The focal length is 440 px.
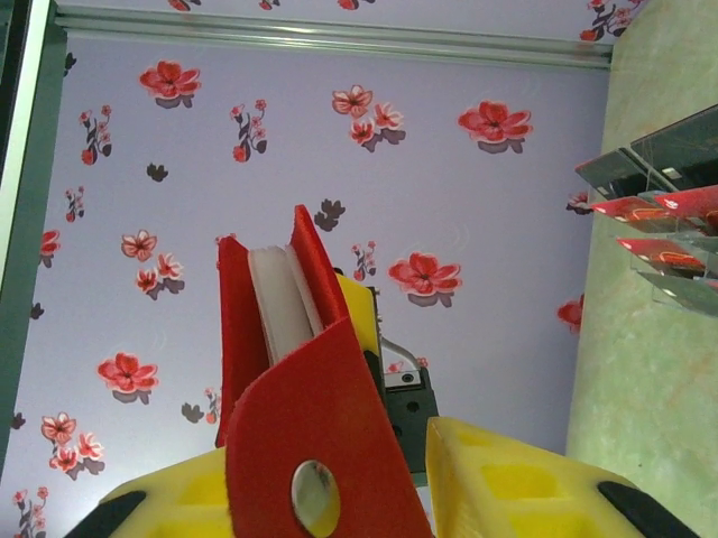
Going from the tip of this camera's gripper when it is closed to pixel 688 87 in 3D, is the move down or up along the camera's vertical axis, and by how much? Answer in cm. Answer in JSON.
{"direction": "up", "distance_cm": 21.2}

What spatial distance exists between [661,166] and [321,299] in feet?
0.86

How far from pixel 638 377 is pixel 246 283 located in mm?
459

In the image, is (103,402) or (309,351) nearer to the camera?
(309,351)

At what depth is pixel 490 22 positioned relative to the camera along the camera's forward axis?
2.197 ft

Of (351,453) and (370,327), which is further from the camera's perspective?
(370,327)

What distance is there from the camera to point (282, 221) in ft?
2.48

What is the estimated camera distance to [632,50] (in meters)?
0.55

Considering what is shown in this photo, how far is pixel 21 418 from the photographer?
0.77 m

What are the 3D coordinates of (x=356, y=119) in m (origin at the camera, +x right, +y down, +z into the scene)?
(-0.010, -0.259, 0.752)

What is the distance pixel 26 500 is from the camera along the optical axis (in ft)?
2.50

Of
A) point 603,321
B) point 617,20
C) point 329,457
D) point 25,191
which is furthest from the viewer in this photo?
point 25,191

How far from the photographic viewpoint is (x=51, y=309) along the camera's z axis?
0.78m

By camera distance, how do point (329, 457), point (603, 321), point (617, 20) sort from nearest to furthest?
point (329, 457)
point (603, 321)
point (617, 20)

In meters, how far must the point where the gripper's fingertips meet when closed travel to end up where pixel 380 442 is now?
0.02

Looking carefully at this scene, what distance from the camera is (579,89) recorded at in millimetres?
701

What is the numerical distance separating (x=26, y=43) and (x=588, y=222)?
38.77 inches

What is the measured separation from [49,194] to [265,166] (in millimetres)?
408

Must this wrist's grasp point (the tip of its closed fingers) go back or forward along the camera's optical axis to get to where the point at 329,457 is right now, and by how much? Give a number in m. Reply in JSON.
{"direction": "back", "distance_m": 0.024}

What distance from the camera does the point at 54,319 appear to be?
2.550 feet

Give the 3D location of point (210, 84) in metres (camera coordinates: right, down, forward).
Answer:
(-0.273, -0.334, 0.781)

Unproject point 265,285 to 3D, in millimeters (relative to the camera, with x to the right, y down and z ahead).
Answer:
(-24, 4, 108)

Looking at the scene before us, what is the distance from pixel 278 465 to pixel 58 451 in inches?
36.27

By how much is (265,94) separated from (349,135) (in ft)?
0.56

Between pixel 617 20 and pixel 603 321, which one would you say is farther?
pixel 617 20

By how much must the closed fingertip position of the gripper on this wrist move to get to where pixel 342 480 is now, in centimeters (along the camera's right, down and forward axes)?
(-0.5, -0.3, -2.4)

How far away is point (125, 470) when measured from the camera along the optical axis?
750mm
